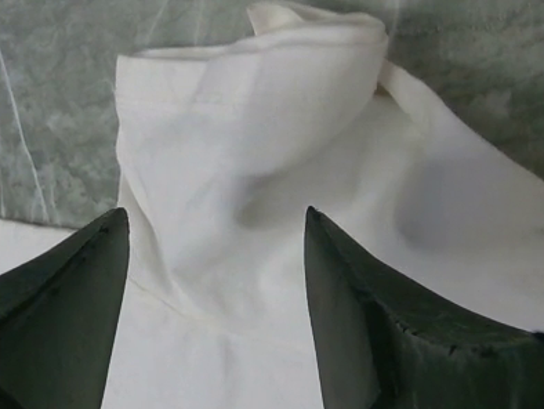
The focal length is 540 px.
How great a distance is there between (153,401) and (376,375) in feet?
0.729

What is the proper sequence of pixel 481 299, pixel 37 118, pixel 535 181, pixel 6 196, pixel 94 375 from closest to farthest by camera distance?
pixel 94 375 < pixel 535 181 < pixel 481 299 < pixel 37 118 < pixel 6 196

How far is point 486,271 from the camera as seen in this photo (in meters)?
0.160

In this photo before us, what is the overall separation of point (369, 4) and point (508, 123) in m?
0.056

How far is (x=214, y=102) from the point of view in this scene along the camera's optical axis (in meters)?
0.182

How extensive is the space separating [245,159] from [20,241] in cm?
18.3

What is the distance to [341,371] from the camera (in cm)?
9.9

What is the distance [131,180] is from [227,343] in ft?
0.267

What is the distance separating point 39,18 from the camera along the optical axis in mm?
241

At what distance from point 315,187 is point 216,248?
4.2 cm

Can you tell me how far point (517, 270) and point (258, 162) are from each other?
7.8 cm

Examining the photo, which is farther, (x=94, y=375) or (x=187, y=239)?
(x=187, y=239)

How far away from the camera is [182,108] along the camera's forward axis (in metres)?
0.199

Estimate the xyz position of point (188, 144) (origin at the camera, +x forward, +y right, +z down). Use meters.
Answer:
(0.192, -0.030, -0.022)

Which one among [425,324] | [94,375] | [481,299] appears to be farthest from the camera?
[481,299]

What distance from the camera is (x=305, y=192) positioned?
7.41 inches

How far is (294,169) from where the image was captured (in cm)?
16.6

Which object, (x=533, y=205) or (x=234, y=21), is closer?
(x=533, y=205)

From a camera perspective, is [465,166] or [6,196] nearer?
[465,166]

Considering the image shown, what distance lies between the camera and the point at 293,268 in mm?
211

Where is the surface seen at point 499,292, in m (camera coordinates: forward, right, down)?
(0.161, 0.064, 0.024)

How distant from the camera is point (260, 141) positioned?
0.532 ft

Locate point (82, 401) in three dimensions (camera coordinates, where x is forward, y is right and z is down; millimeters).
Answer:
(106, -37, 38)
